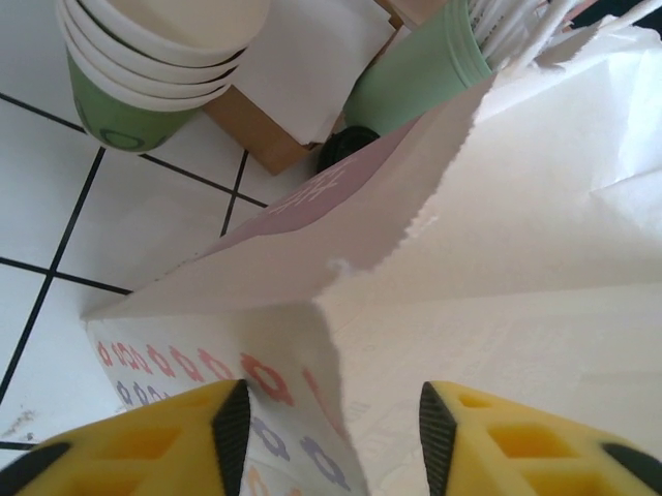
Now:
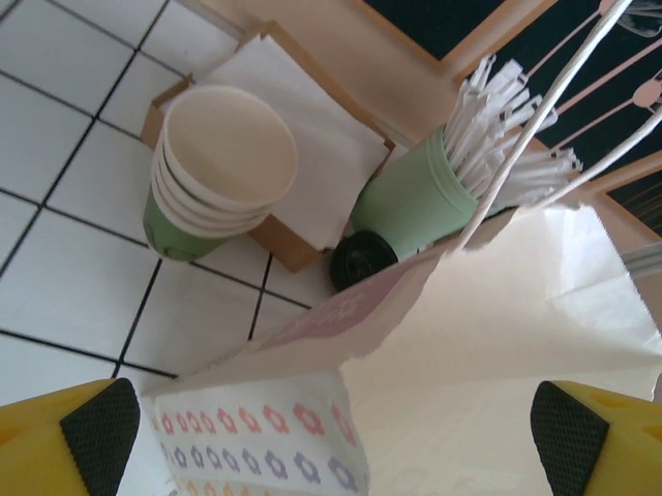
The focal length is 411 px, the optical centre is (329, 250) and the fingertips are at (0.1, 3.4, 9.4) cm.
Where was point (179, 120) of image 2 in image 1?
out of view
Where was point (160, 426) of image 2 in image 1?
[98, 355]
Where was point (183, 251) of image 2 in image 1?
[125, 135]
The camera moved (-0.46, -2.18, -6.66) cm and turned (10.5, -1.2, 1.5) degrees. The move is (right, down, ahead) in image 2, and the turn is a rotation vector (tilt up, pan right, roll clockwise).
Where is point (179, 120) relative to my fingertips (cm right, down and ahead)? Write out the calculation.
Same point in image 1: out of view, so can't triangulate
Depth ≈ 24.7 cm
Right of the camera = (x − centre x) × depth / focal length = (179 − 329) × 24.7 / 411 = -9.0 cm
Down from the camera = (y − centre y) × depth / focal length = (120 − 250) × 24.7 / 411 = -7.8 cm
From the fingertips = (right, down, depth) − fingertips = (-9.0, -7.8, 24.7) − (0.1, 3.4, 9.4) = (-9.1, -11.2, 15.3) cm
If I closed now, would that point be between the fingertips? no
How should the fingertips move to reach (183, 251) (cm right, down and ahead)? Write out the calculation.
Same point in image 1: (125, 135)
Lens distortion: small
Corrected for the turn = (125, 135) rotated by (-10.5, 1.2, -1.5) degrees = (140, 219)
Parallax in x = 140 − 183 = -43 px
Pixels from centre = 140 − 329 = -189 px
Depth = (focal length × move right − pixels from centre × move ahead) / parallax = (411 × (-0.46) − (-189) × (-6.66)) / (-43) = (-189.06 − 1258.74) / (-43) = -1447.8 / (-43) = 33.7 cm
Right of the camera = (x − centre x) × depth / focal length = (183 − 329) × 33.7 / 411 = -12.0 cm
Down from the camera = (y − centre y) × depth / focal length = (251 − 250) × 33.7 / 411 = 0.1 cm
From the fingertips = (right, down, depth) − fingertips = (-12.0, 0.1, 33.7) − (0.1, 3.4, 9.4) = (-12.1, -3.3, 24.3) cm
If I closed now, would that point be between the fingertips? no
